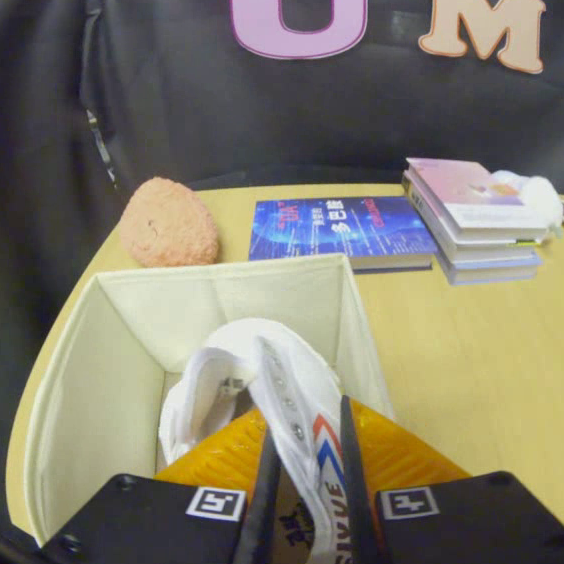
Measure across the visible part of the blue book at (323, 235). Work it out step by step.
Actual size: about 26.0 cm
Opposite edges: (251, 238), (429, 233)
Size in pixels = sqrt((429 - 251)^2 + (238 - 233)^2) = 178 px
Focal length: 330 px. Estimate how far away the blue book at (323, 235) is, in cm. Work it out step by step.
Distance from the camera = focal length * actual size / size in pixels = 330 * 26.0 / 178 = 48.2 cm
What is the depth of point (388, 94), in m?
0.584
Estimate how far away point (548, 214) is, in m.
0.448
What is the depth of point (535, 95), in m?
0.545
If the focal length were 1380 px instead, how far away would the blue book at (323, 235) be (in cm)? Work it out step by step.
Distance from the camera = focal length * actual size / size in pixels = 1380 * 26.0 / 178 = 201.6 cm
